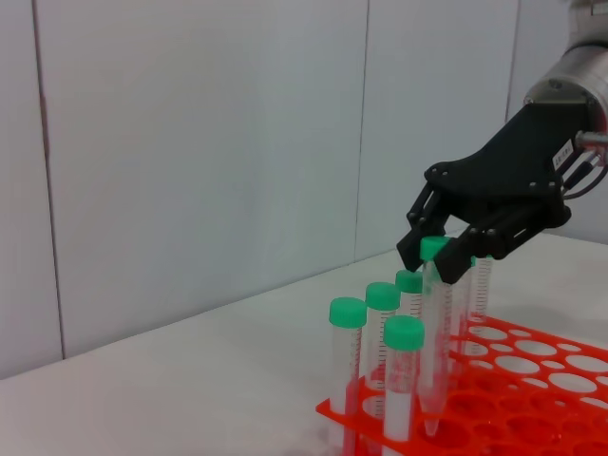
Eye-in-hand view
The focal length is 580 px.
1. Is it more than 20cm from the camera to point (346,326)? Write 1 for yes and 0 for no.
1
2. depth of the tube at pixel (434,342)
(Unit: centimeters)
approx. 34.0cm
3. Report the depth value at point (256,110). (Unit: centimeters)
approx. 61.2cm
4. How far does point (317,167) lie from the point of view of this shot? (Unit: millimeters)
approx. 696mm
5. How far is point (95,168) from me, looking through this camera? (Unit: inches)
approx. 19.8in
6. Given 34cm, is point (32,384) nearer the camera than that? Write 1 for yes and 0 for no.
0
